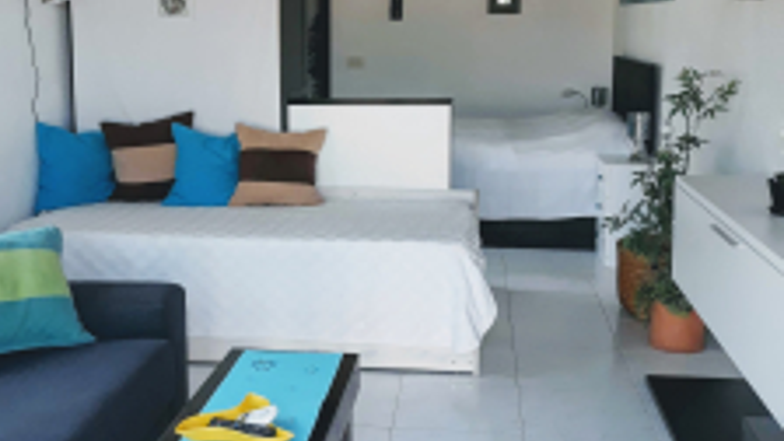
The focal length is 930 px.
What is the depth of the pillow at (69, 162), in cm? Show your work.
Opposite edges: (38, 122), (38, 213)
Actual size ≈ 43.6 cm
Size in pixels = 213 - 122 = 91 px
Distance from the camera = focal length * actual size / size in pixels = 930 * 43.6 / 91 = 445.6 cm
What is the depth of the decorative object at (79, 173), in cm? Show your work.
Opposite edges: (38, 122), (37, 213)
Actual size ≈ 43.6 cm
Size in pixels = sqrt((38 - 37)^2 + (213 - 122)^2) = 91 px
Distance from the camera = focal length * actual size / size in pixels = 930 * 43.6 / 91 = 445.6 cm
